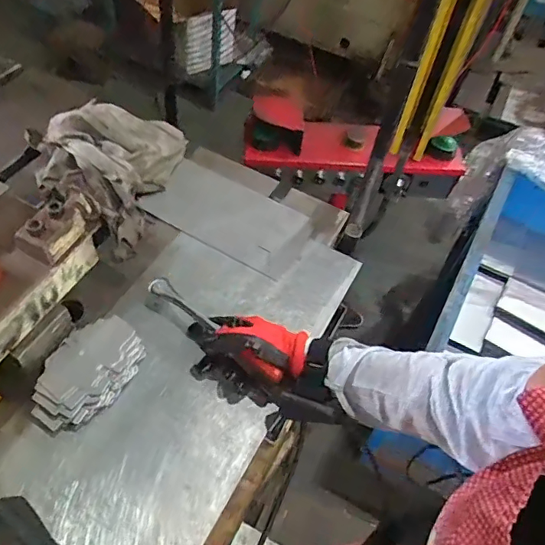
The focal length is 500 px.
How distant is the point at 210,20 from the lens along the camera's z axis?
2120 millimetres

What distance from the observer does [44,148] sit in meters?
0.842

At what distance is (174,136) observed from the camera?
849 mm

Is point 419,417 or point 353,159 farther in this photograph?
point 353,159

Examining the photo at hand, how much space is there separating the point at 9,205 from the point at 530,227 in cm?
152.7

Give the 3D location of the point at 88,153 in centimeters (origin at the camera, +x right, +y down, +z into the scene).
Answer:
(-28.2, -18.3, 76.9)

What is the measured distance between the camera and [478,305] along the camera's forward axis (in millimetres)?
1556

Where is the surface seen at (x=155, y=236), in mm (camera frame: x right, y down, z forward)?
(-178, -55, 759)

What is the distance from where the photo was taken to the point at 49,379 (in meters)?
0.562

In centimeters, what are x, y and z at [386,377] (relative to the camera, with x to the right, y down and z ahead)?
(11.4, 10.5, 49.9)

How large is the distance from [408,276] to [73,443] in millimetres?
1846

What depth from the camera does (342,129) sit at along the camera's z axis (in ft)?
4.400

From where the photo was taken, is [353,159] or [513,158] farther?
[513,158]

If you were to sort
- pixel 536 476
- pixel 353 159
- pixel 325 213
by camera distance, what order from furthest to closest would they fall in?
pixel 353 159
pixel 325 213
pixel 536 476

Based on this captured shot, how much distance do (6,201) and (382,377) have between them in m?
0.478

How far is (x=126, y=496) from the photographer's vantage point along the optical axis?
1.773ft

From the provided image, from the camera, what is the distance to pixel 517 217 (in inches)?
62.82

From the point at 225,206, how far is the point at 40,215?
330 mm

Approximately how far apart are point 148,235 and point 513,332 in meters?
1.238

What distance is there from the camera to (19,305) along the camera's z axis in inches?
20.52

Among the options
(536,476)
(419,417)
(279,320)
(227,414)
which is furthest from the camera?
(279,320)

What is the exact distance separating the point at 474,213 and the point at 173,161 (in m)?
1.102
